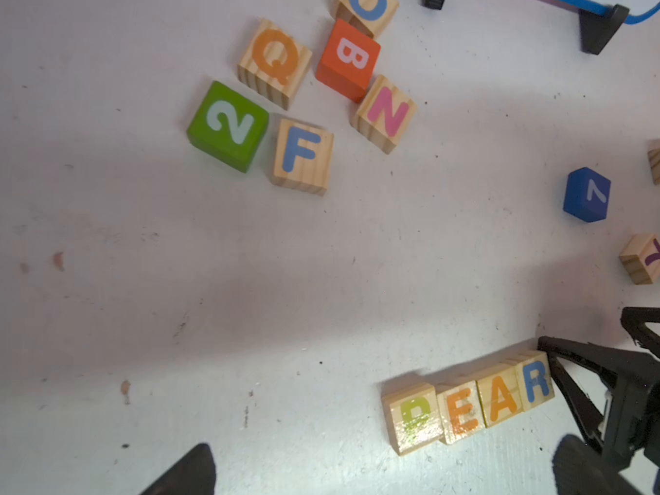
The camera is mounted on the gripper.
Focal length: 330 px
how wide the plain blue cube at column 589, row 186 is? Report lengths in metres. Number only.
0.032
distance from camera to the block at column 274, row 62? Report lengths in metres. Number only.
0.174
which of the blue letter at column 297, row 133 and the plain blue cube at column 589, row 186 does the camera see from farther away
plain blue cube
